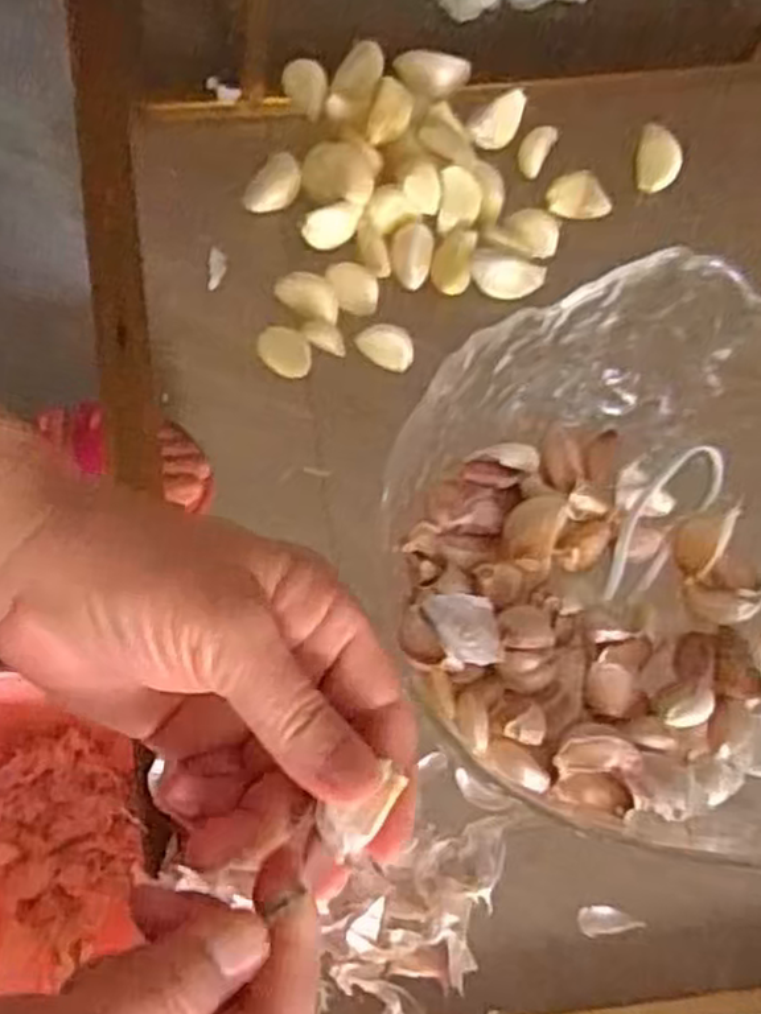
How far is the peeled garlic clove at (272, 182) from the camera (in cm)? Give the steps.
Edges: (293, 154), (247, 211)
Real span: about 3.1 cm
Span in pixels = sqrt((293 - 247)^2 + (211 - 154)^2) = 73 px
Focal length: about 950 px
Depth = focal length * real span / span in pixels = 950 * 3.1 / 73 = 40.3 cm
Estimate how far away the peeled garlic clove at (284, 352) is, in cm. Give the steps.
Edges: (256, 352), (313, 352)
Real span: about 2.3 cm
Span in pixels = 313 - 256 = 57 px
Depth = focal length * real span / span in pixels = 950 * 2.3 / 57 = 38.3 cm
